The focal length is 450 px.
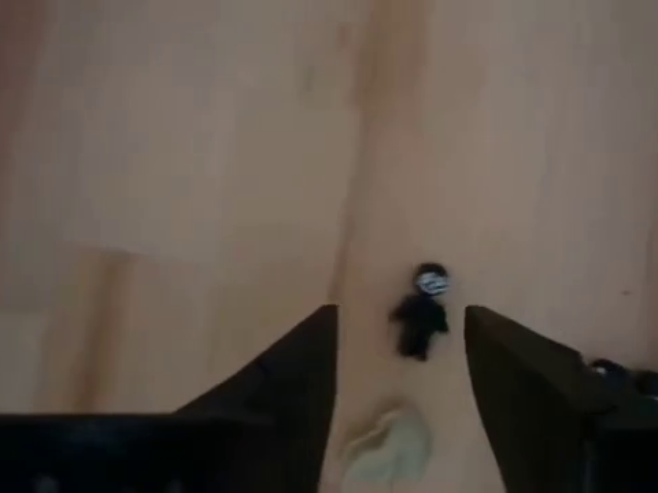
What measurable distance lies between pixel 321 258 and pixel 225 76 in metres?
0.074

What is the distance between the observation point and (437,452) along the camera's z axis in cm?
16.0

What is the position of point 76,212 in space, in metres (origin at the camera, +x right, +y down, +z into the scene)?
(-0.086, -0.011, 0.160)

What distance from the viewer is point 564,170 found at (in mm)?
167

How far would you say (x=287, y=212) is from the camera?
16.2 cm

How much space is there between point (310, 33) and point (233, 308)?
104mm

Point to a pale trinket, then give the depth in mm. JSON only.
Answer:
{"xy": [390, 445], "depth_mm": 159}

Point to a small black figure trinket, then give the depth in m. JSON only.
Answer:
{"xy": [420, 314], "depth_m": 0.155}

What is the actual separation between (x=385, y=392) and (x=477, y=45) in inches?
5.39

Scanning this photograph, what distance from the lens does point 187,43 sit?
16.4 cm

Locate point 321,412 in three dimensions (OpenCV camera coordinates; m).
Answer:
(-0.001, 0.031, 0.083)

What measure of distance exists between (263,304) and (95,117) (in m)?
0.088

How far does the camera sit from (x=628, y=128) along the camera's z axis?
0.168m

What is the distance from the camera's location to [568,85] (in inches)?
6.63

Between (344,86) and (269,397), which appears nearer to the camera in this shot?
(269,397)

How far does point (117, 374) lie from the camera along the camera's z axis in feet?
0.518

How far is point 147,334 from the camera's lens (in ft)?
0.521

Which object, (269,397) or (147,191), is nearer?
(269,397)
